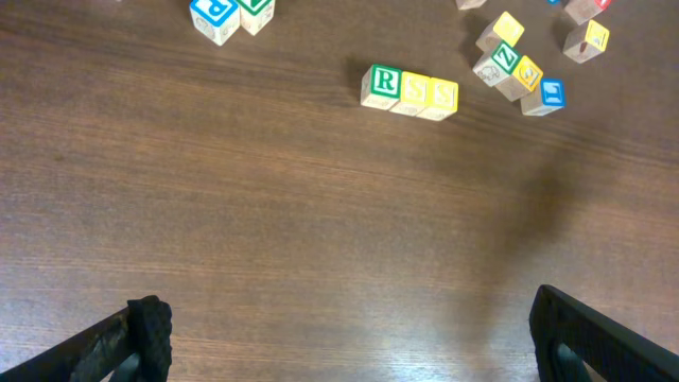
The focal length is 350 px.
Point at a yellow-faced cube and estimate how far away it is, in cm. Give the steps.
Location: (441, 89)
Edge pixels: (435, 120), (443, 80)
Size in pixels = √((443 - 435)² + (120 - 80)²) = 41 px
Actual size ≈ 4.1 cm
Distance = focal length · actual size / size in pixels = 350 · 4.1 / 41 = 35.0 cm
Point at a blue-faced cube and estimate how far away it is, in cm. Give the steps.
Location: (215, 27)
Edge pixels: (194, 22), (239, 22)
Size in pixels = 239 - 194 = 45 px
Actual size ≈ 3.8 cm
Distance = focal length · actual size / size in pixels = 350 · 3.8 / 45 = 29.6 cm
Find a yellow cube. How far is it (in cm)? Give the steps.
Location: (517, 86)
Edge pixels: (512, 73), (532, 91)
Size in pixels = √((532 - 512)² + (91 - 73)²) = 27 px
Actual size ≈ 2.9 cm
Distance = focal length · actual size / size in pixels = 350 · 2.9 / 27 = 37.6 cm
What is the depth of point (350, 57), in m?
0.35
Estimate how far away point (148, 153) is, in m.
0.29
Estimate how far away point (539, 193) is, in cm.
39.1
